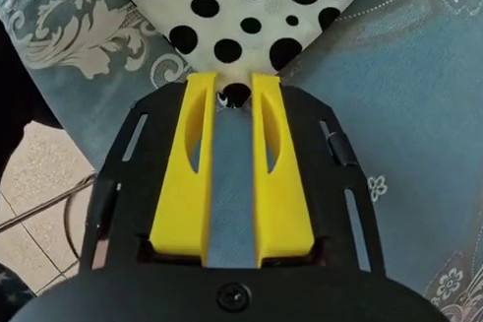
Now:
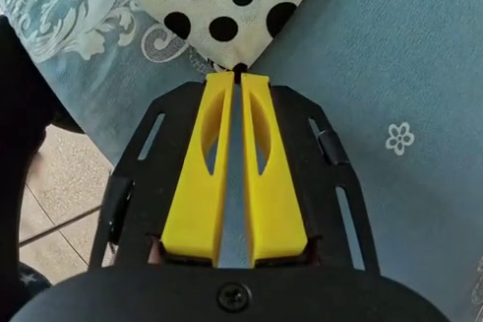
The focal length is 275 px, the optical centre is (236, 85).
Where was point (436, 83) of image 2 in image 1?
[412, 145]
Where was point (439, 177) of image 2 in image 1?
[401, 221]
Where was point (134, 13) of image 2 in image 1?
[145, 37]
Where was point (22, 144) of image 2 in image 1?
[0, 144]
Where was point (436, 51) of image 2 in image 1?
[417, 118]
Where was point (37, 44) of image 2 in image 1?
[31, 49]
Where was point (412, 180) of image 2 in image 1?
[380, 222]
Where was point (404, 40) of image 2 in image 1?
[393, 106]
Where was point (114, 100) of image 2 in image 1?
[116, 125]
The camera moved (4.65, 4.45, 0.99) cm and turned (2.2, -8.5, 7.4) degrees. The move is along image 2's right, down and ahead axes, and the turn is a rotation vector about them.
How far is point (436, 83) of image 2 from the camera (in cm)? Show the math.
In image 1: (412, 145)
Lens distortion: too large to triangulate
Estimated depth ≈ 19.7 cm
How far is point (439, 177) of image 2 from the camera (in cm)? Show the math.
In image 1: (401, 221)
Lens distortion: too large to triangulate
Estimated depth ≈ 18.7 cm
